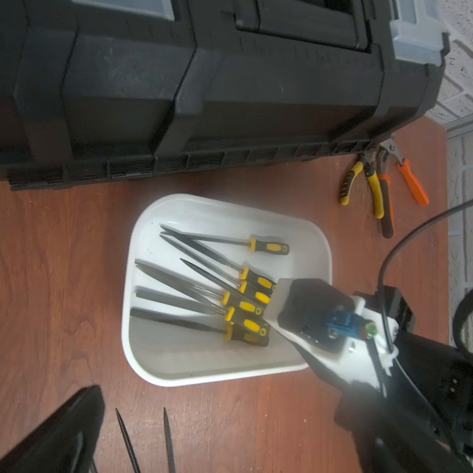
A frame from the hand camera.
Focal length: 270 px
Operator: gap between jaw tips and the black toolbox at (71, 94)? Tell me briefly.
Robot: Roughly 13.5 centimeters.
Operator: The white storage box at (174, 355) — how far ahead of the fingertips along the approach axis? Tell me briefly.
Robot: Still 13.4 centimeters.
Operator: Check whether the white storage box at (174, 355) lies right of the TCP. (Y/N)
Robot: N
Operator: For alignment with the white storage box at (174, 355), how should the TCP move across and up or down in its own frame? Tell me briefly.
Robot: Move the gripper 5.5 centimeters left and 13.3 centimeters down.
